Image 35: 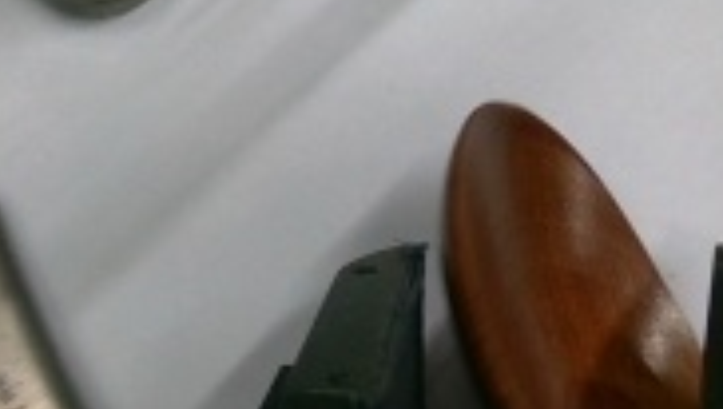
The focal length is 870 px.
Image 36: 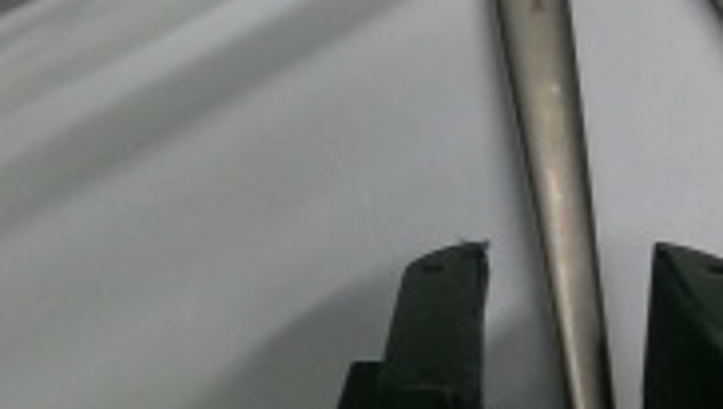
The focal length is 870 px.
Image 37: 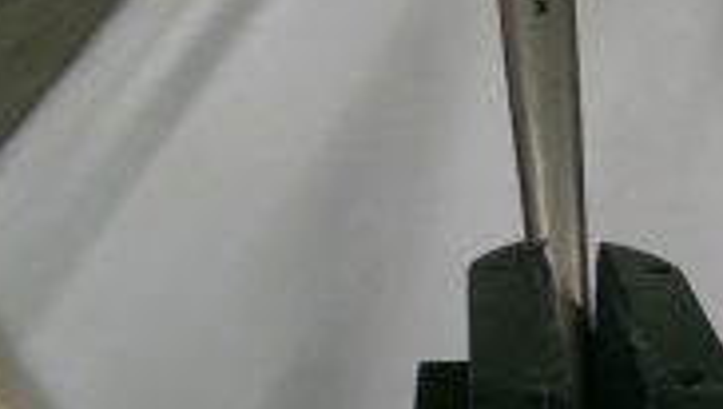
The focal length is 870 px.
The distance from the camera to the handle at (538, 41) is 116 mm.
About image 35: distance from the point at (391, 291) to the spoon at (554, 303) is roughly 18 mm
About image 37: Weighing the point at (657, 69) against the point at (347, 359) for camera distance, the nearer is the point at (347, 359).
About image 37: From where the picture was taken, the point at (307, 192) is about 207 mm away.
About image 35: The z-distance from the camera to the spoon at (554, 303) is 90 mm.
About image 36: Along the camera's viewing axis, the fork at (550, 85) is 132 mm out.
